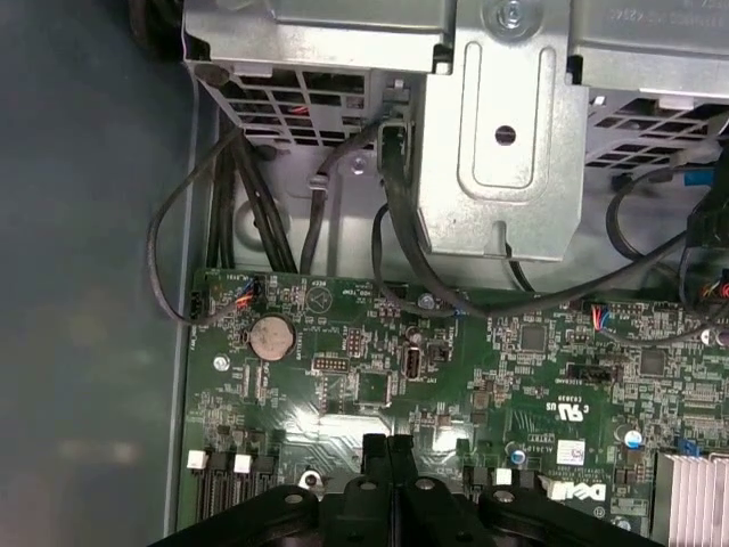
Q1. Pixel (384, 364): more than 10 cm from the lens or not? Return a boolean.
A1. True

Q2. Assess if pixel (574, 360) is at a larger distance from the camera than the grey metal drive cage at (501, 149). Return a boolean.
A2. True

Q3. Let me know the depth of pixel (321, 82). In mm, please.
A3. 147 mm.

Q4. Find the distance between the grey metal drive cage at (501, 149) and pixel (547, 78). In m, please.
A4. 0.025 m.

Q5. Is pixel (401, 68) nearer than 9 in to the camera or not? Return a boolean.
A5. True

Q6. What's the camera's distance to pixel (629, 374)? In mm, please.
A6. 213 mm.

